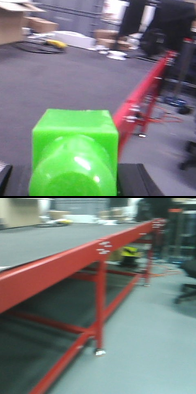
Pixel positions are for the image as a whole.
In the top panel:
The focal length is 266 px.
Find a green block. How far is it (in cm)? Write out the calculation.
Position in the image: (71, 145)
Edge pixels: (30, 177), (117, 180)
Span in pixels = sqrt((117 - 30)^2 + (180 - 177)^2) = 87 px
Physical span ≈ 3.0 cm
Distance from the camera = focal length * physical span / span in pixels = 266 * 3.0 / 87 = 9.2 cm
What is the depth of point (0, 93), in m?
0.966
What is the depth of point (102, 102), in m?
1.042
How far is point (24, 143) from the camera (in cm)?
68.7
